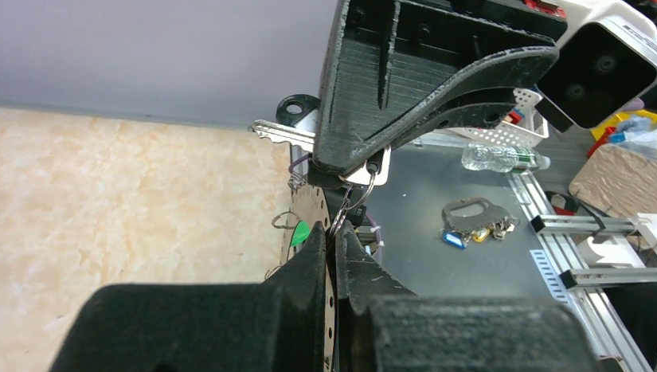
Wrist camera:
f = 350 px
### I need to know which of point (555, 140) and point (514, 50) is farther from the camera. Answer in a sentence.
In this photo, of point (555, 140) and point (514, 50), the more distant one is point (555, 140).

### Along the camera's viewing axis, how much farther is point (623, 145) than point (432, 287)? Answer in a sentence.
Point (623, 145) is farther from the camera than point (432, 287) by 1448 mm.

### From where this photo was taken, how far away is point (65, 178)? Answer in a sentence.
The distance between the camera and point (65, 178) comes out to 558 mm.

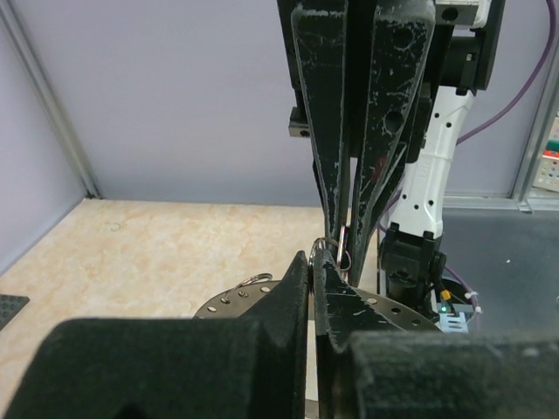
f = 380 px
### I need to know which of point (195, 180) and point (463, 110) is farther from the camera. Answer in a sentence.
In this photo, of point (195, 180) and point (463, 110), the more distant one is point (195, 180).

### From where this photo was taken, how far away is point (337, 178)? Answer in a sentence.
The distance between the camera and point (337, 178) comes out to 165 mm.

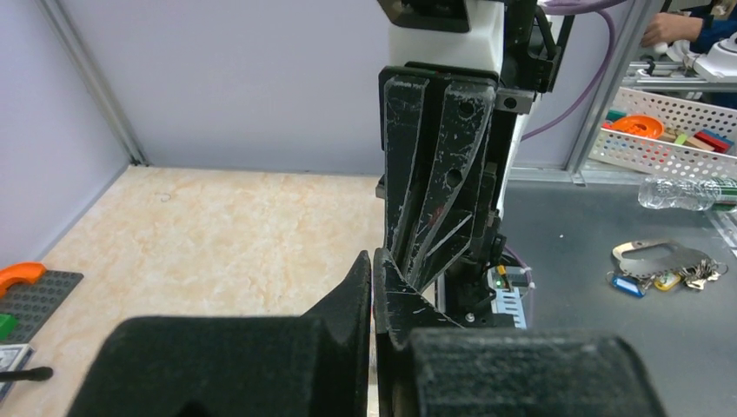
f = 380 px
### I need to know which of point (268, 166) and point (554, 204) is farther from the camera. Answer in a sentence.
In this photo, of point (268, 166) and point (554, 204), the more distant one is point (268, 166).

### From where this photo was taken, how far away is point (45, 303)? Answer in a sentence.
The distance between the camera and point (45, 303) comes out to 592 mm.

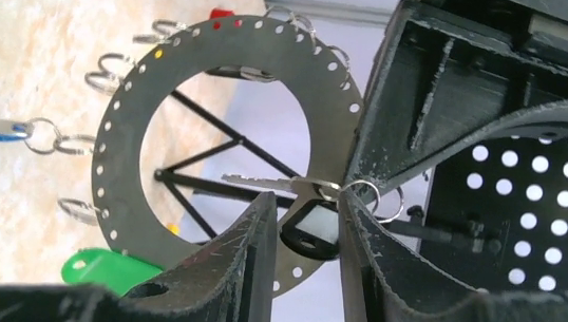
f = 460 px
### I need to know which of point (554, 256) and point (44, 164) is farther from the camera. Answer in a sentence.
In this photo, of point (554, 256) and point (44, 164), the more distant one is point (554, 256).

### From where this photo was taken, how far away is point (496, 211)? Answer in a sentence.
The distance between the camera and point (496, 211) comes out to 664 mm.

